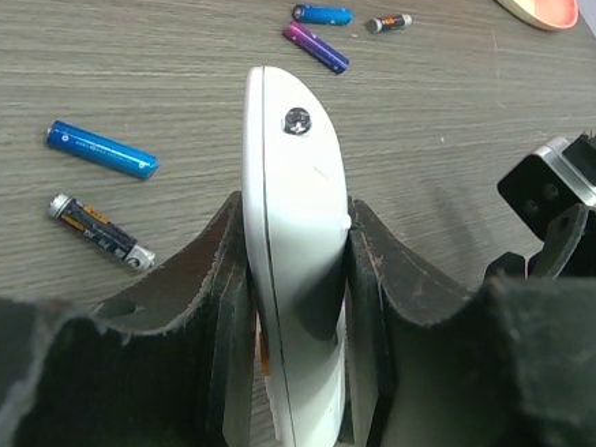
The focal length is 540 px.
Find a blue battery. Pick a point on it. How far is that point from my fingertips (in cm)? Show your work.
Where the fingertips would meet: at (301, 213), depth: about 14.9 cm
Blue battery: at (64, 136), depth: about 20.5 cm
Forward = object depth - fingertip depth = 20.5 - 14.9 = 5.6 cm
Right of the fingertips: about -9.2 cm
Down from the fingertips: about -2.2 cm
Straight-line distance = sqrt(forward^2 + right^2 + down^2) = sqrt(5.6^2 + (-9.2)^2 + (-2.2)^2) = 11.0 cm
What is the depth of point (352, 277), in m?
0.110
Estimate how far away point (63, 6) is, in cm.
24.3
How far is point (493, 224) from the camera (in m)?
0.343
